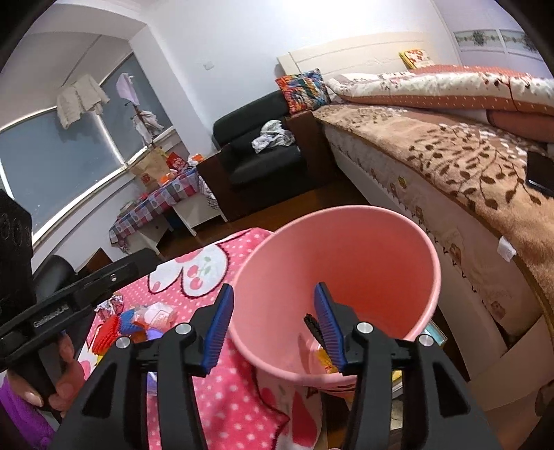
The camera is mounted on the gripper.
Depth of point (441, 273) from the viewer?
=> About 39.7 cm from the camera.
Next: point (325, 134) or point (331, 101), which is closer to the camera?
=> It's point (325, 134).
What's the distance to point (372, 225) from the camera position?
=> It's roughly 25.2 cm from the lens.
